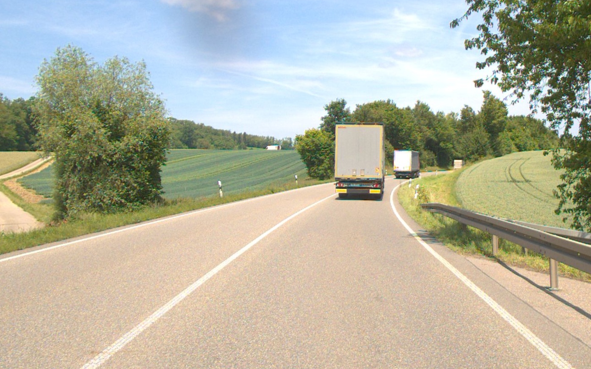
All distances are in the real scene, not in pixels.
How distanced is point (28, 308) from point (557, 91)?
41.5 ft

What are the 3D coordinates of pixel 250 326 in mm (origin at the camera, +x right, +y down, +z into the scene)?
(-435, 1331, 7308)

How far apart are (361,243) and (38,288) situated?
763 cm

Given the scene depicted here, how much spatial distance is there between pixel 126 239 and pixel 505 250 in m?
8.18

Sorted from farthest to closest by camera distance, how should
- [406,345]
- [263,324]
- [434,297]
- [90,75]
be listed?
[90,75]
[434,297]
[263,324]
[406,345]

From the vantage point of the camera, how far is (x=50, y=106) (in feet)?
129

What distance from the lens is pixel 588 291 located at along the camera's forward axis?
31.2 feet

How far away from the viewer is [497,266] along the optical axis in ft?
39.2

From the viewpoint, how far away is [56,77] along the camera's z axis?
38.1 meters

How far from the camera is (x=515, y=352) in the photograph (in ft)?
20.0

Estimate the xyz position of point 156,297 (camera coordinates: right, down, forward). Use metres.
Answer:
(-1.65, 1.29, 8.95)

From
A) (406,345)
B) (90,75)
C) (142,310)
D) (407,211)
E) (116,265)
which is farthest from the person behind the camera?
(90,75)

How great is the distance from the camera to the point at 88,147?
1462 inches

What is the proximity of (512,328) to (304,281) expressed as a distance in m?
3.77

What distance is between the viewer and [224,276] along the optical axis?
10.7 m

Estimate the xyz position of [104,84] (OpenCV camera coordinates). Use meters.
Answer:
(-9.89, -4.95, 38.91)

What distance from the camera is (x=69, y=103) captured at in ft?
131

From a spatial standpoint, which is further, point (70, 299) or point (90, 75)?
point (90, 75)

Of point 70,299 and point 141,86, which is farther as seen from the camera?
point 141,86

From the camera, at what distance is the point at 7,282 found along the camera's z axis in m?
10.2

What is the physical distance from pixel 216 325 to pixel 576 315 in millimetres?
3861

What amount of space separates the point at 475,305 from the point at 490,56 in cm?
728

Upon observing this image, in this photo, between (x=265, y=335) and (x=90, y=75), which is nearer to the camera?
(x=265, y=335)
